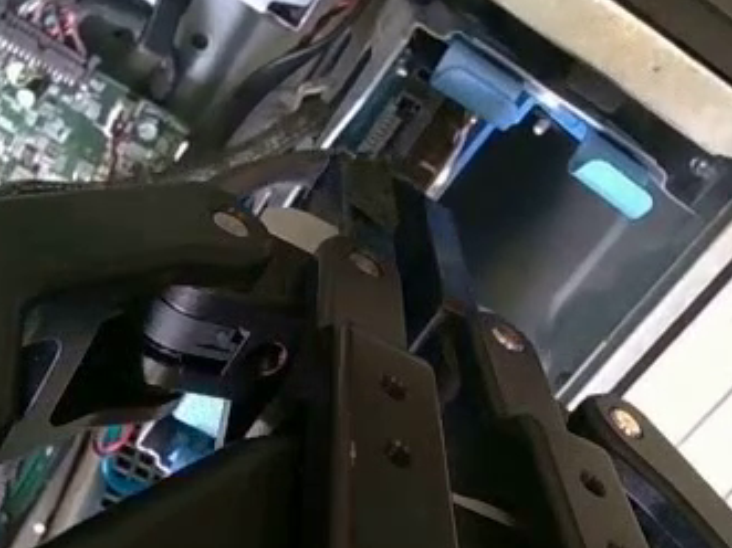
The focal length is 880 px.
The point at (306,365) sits 9.6 cm from the camera.
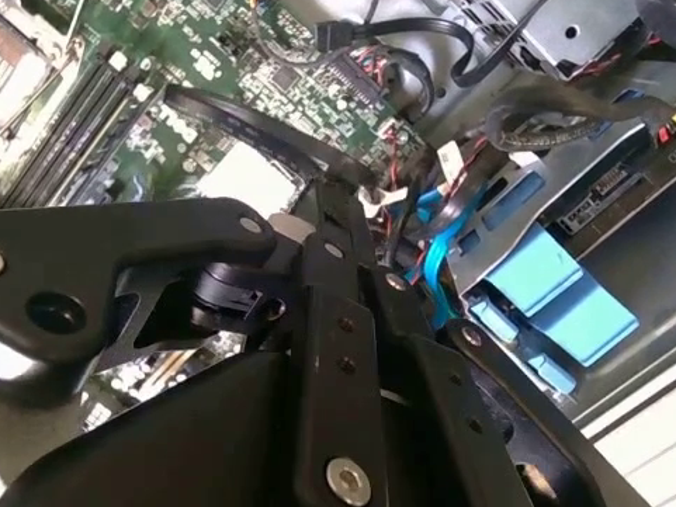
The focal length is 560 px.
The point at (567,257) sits 19.8 cm from the camera.
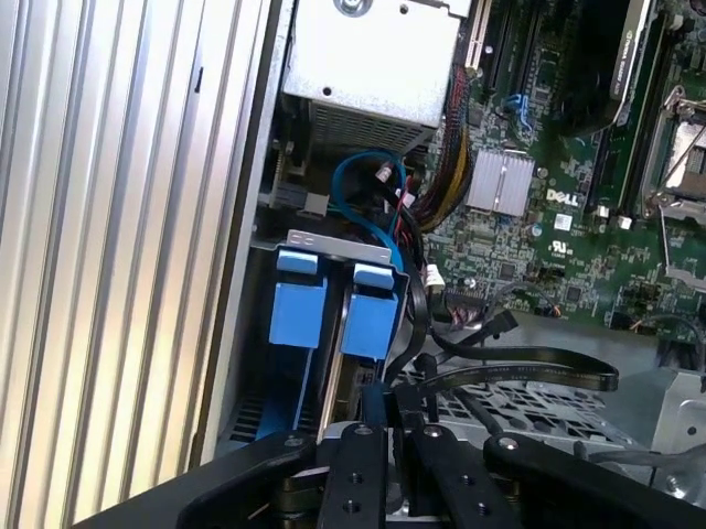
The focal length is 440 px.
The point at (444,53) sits 16.8 cm from the camera.
